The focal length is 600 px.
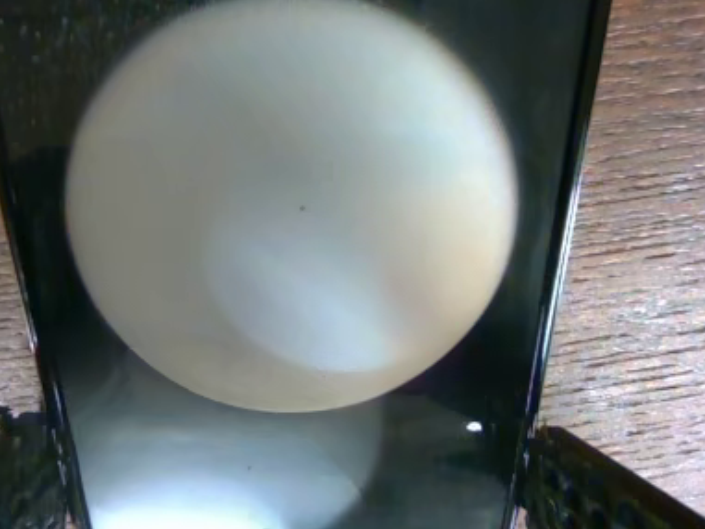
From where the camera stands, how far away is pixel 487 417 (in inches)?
3.86

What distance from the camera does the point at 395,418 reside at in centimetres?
9.6

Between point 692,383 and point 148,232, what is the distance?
0.293 feet

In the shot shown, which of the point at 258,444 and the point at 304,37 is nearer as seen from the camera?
the point at 304,37

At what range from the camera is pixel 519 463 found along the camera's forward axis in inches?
4.05

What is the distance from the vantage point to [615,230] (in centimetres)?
9.0

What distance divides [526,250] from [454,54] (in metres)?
0.03

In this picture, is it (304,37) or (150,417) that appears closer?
(304,37)

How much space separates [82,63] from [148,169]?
0.049 feet

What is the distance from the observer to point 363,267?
3.22 inches

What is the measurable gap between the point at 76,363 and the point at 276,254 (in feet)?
0.12

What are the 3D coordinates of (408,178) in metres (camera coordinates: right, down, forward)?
(0.007, -0.011, 0.078)

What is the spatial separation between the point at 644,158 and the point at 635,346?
31mm

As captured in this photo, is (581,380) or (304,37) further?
(581,380)

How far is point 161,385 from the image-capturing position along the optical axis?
3.49 inches

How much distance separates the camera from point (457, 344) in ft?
0.30

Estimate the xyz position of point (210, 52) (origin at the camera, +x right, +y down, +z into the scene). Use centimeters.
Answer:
(-1.7, -2.5, 7.0)

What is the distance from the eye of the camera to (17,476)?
0.255 ft

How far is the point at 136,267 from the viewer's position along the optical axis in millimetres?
80

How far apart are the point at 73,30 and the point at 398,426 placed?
73 millimetres

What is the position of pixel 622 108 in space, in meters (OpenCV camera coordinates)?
(0.036, -0.021, 0.082)
